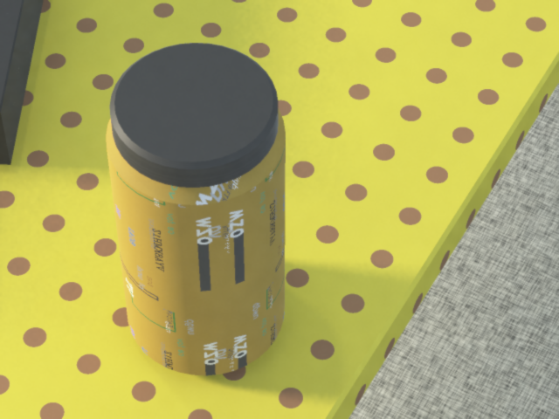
The camera's distance to the jar at [199, 206] comes out to 25.7 inches.
The range offset of the spot at pixel [378, 144] beyond the spot at pixel [170, 65] is 6.6 inches.
The jar at [199, 206] and the spot at pixel [187, 166] sit about 0.8 inches from each other.
In this photo, of the spot at pixel [144, 347] and the spot at pixel [187, 166], the one closer to the camera is the spot at pixel [187, 166].
The distance from the camera to the spot at pixel [118, 321] is 30.4 inches.
The spot at pixel [166, 205] sits 25.8 inches from the camera.
